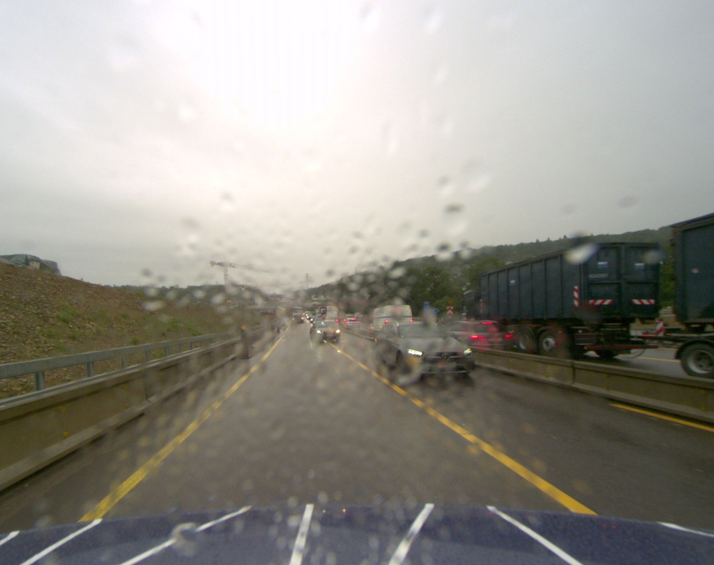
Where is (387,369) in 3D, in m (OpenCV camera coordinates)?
(0.90, 2.82, 11.26)

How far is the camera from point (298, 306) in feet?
249

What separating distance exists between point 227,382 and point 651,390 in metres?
9.11

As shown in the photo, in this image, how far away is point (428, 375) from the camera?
991cm

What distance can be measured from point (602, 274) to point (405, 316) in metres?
14.4

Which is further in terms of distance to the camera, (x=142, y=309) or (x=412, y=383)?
(x=142, y=309)

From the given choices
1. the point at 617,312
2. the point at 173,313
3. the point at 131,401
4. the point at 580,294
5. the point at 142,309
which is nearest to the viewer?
the point at 131,401

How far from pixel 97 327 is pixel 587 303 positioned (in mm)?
19915

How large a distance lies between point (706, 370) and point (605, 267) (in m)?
3.88

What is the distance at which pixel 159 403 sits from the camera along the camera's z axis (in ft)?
20.8

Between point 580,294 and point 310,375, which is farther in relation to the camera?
point 580,294

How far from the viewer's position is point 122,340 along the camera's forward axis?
1564cm

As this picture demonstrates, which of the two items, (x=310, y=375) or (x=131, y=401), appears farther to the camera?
(x=310, y=375)

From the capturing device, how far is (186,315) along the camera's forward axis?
3411cm

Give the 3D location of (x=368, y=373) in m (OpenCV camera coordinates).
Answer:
(0.26, 2.81, 10.75)

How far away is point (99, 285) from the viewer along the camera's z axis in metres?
24.5

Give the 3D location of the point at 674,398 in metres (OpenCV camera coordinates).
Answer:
(4.57, 1.74, 5.68)

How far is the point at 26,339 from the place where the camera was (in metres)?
10.1

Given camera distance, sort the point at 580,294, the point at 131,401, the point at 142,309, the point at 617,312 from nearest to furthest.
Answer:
the point at 131,401, the point at 617,312, the point at 580,294, the point at 142,309

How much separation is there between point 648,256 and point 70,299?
2418 cm

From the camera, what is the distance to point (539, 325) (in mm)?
15278

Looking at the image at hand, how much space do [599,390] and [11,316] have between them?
56.3 ft

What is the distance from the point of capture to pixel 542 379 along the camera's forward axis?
27.6 ft
